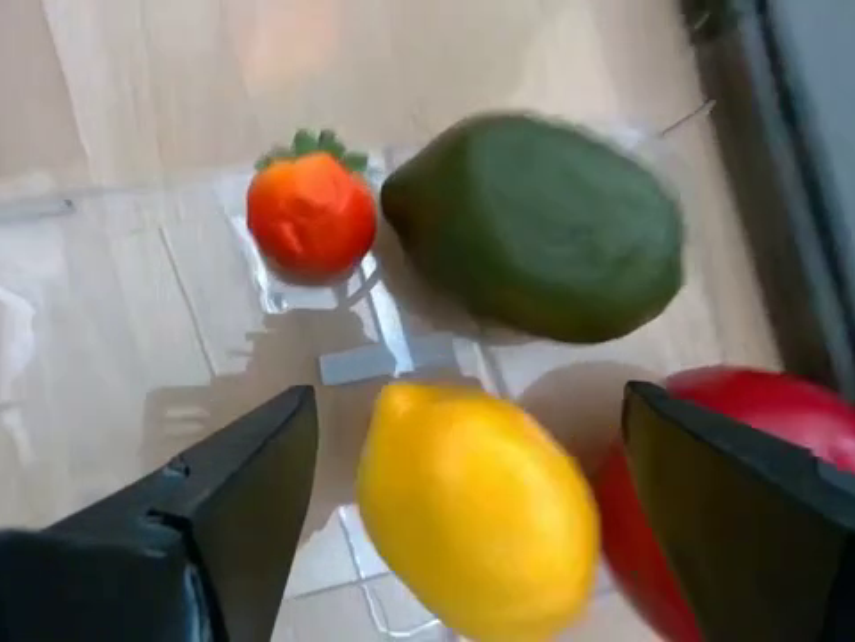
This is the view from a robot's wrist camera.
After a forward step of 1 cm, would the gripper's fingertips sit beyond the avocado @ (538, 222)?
no
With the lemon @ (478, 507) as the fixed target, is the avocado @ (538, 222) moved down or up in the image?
down
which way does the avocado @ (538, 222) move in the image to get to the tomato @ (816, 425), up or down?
down
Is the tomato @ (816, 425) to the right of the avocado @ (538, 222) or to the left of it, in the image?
right
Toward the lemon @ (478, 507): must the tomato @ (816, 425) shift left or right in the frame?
left
